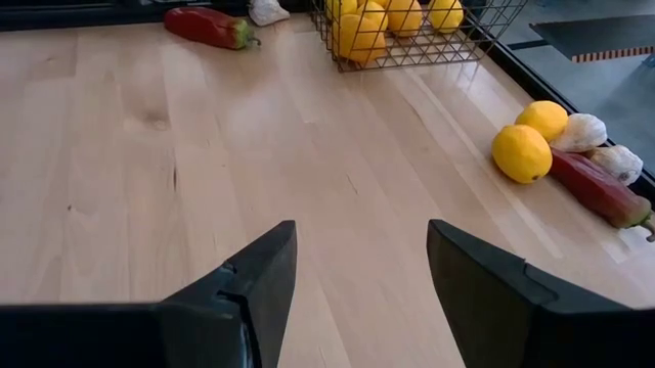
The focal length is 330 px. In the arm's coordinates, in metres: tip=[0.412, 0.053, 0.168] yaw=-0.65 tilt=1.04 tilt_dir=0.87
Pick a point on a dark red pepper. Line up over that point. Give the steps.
Dark red pepper: at (199, 24)
Spot straight below the gripper: (321, 353)
Error right in the image ~ -0.169 m
Error up in the image ~ 0.381 m
Image right, in the arm's axes = (cos(yaw), sin(yaw)) = (cos(-0.65), sin(-0.65)) = (0.796, -0.605)
Image up, in the arm's axes = (-sin(yaw), cos(yaw)) = (0.605, 0.796)
Move = error right * image right + error up * image up = -0.169 * (0.796, -0.605) + 0.381 * (0.605, 0.796) = (0.096, 0.406) m
Goal = tip + move = (0.412, 0.053) + (0.096, 0.406) = (0.508, 0.459) m
Distance to move = sqrt(0.096**2 + 0.406**2) = 0.417 m
Lined up before the move (within 0.02 m)? 0.417 >= 0.02, so no
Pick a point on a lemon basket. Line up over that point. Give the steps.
Lemon basket: at (381, 34)
Spot straight below the gripper: (321, 353)
Error right in the image ~ 0.068 m
Error up in the image ~ 0.360 m
Image right, in the arm's axes = (cos(yaw), sin(yaw)) = (cos(-0.65), sin(-0.65)) = (0.796, -0.605)
Image up, in the arm's axes = (-sin(yaw), cos(yaw)) = (0.605, 0.796)
Move = error right * image right + error up * image up = 0.068 * (0.796, -0.605) + 0.360 * (0.605, 0.796) = (0.272, 0.245) m
Goal = tip + move = (0.412, 0.053) + (0.272, 0.245) = (0.684, 0.298) m
Distance to move = sqrt(0.272**2 + 0.245**2) = 0.366 m
Lined up before the move (within 0.02 m)? 0.366 >= 0.02, so no
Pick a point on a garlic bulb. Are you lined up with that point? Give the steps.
Garlic bulb: at (615, 158)
Spot straight below the gripper: (321, 353)
Error right in the image ~ 0.317 m
Error up in the image ~ 0.191 m
Image right, in the arm's axes = (cos(yaw), sin(yaw)) = (cos(-0.65), sin(-0.65)) = (0.796, -0.605)
Image up, in the arm's axes = (-sin(yaw), cos(yaw)) = (0.605, 0.796)
Move = error right * image right + error up * image up = 0.317 * (0.796, -0.605) + 0.191 * (0.605, 0.796) = (0.368, -0.040) m
Goal = tip + move = (0.412, 0.053) + (0.368, -0.040) = (0.780, 0.013) m
Distance to move = sqrt(0.368**2 + (-0.040)**2) = 0.370 m
Lined up (within 0.02 m)? 0.370 >= 0.02, so no
